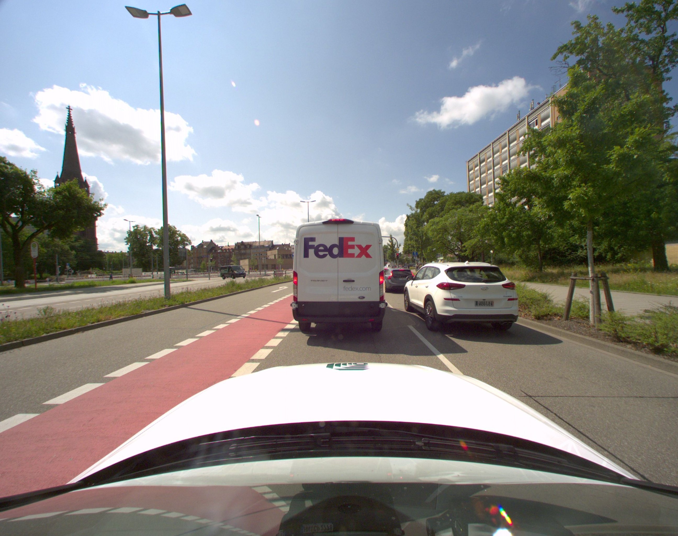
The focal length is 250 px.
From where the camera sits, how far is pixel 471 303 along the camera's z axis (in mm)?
5404

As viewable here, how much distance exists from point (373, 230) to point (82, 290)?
25.9 m

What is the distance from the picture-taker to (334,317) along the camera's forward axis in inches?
203

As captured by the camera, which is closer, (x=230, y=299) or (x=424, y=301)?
(x=424, y=301)

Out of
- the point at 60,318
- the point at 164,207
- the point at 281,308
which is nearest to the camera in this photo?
the point at 60,318

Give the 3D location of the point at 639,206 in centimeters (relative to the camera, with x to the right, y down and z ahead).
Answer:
(1453, -292, 1245)

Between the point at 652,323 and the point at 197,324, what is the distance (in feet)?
31.2

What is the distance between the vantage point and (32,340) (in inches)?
207

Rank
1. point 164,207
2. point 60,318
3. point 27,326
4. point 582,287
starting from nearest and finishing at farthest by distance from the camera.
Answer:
1. point 27,326
2. point 60,318
3. point 164,207
4. point 582,287

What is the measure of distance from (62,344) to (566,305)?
11.2 meters

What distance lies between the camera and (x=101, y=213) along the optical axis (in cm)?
2492

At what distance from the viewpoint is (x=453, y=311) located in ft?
17.9

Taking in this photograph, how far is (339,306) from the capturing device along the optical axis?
5.21 meters

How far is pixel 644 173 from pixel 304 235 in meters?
7.21

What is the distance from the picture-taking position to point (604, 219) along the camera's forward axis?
44.9 ft

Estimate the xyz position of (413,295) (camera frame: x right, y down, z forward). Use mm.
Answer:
(2157, 891, 7839)

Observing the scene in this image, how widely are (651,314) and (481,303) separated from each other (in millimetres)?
2541

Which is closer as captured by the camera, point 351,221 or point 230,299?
point 351,221

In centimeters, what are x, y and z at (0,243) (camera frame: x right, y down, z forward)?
(-9739, -656, 7206)

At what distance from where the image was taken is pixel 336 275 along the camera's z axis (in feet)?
17.4

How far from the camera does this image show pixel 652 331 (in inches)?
162

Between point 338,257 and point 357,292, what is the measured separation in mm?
837

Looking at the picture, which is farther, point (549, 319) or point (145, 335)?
point (549, 319)
